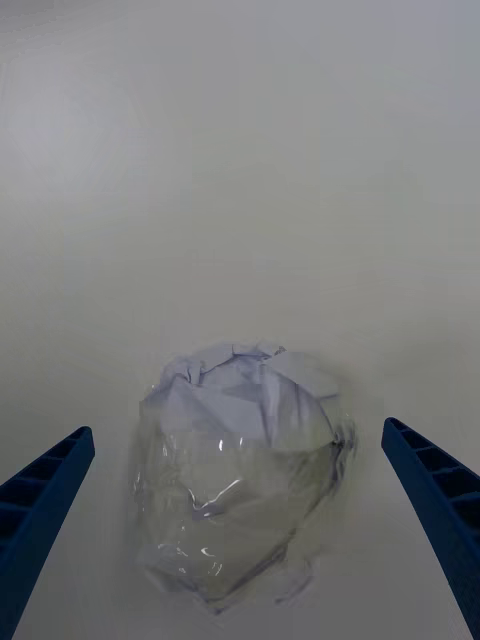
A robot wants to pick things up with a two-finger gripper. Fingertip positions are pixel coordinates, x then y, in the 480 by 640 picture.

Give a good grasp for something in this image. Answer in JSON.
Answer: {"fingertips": [[138, 369], [351, 564]]}

